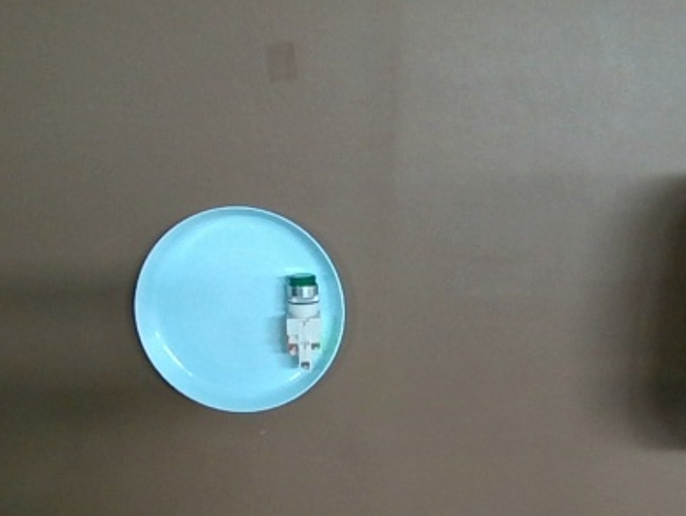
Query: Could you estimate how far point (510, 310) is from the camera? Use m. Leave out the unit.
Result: 0.614
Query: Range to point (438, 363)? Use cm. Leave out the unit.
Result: 62.0
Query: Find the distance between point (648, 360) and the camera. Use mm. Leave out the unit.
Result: 620
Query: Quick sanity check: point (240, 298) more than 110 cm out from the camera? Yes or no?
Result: no
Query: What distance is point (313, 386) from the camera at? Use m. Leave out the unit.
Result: 0.623
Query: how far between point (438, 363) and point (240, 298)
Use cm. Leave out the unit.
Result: 19.0
